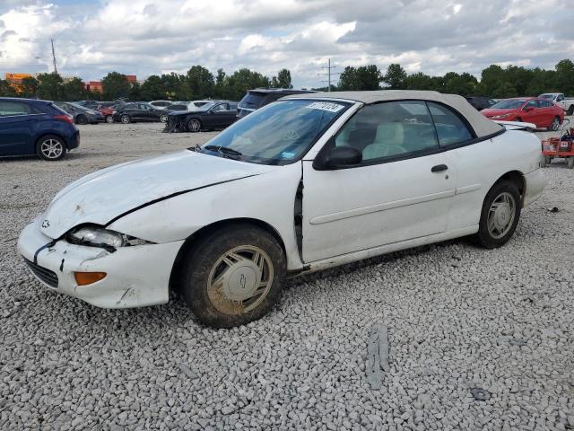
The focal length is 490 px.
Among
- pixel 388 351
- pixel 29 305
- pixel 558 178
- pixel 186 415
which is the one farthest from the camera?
pixel 558 178

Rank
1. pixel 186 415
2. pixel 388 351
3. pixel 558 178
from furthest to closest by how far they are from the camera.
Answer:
1. pixel 558 178
2. pixel 388 351
3. pixel 186 415

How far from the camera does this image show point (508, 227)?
15.9ft

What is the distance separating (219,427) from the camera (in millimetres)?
2408

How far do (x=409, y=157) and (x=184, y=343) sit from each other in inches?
88.7

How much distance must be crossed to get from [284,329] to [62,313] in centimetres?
161

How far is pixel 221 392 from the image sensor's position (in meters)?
2.68

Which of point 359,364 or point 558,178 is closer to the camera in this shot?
point 359,364

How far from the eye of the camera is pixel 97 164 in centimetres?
1109

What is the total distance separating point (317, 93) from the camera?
14.9 ft

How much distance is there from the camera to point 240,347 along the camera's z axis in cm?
312

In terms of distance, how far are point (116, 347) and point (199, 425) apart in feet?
3.19

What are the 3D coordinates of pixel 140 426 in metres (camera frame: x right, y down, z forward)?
(-0.72, 1.04, 2.42)

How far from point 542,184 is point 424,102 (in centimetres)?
173

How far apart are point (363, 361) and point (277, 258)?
89cm

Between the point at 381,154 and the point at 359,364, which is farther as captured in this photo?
the point at 381,154

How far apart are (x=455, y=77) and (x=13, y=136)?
7846cm

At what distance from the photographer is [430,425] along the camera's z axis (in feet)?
7.89

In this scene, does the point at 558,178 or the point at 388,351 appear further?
the point at 558,178

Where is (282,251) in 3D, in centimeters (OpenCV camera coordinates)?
(-3, 25, 341)

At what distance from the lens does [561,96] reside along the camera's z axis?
3419 centimetres

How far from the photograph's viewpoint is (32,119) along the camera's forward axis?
36.5 feet

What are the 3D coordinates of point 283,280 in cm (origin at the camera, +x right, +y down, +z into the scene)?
(-2, 46, 345)
